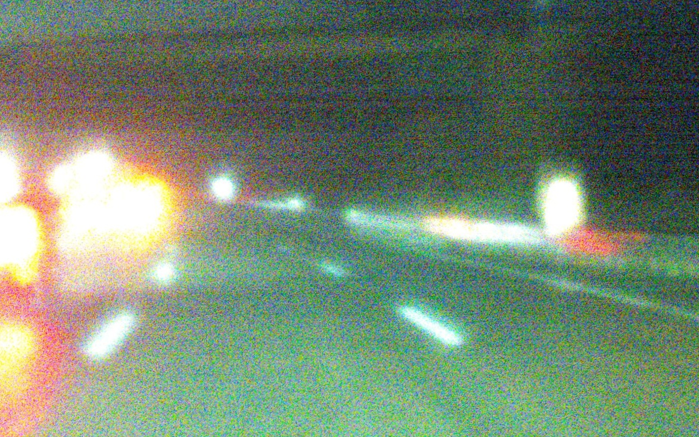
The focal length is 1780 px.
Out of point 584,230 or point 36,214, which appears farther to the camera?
point 584,230

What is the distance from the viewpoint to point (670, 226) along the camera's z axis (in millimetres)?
45696

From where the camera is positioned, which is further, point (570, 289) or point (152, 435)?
point (570, 289)

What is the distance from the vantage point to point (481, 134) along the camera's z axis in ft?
200

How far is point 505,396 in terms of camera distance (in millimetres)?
13830

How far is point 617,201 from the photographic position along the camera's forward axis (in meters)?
42.2

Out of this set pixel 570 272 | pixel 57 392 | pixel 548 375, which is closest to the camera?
pixel 57 392

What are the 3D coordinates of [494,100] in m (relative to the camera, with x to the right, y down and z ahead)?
(4.91, -3.97, 60.28)

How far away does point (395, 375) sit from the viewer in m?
16.0

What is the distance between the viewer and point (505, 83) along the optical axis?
60477mm

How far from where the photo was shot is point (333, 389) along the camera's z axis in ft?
46.8

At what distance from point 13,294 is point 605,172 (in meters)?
23.5

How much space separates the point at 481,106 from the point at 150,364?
44.7 meters

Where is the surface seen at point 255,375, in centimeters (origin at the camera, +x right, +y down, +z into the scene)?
(-83, 137, 1556)

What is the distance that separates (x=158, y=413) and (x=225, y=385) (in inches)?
92.7

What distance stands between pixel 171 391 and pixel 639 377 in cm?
423

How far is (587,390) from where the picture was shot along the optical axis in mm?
14321

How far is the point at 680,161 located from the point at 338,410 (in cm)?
3499

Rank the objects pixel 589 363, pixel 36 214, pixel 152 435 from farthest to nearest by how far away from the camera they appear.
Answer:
1. pixel 36 214
2. pixel 589 363
3. pixel 152 435

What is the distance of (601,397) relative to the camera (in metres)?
14.1

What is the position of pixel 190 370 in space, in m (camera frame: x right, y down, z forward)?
(-1.45, 1.38, 16.17)

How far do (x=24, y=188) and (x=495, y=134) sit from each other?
40320mm
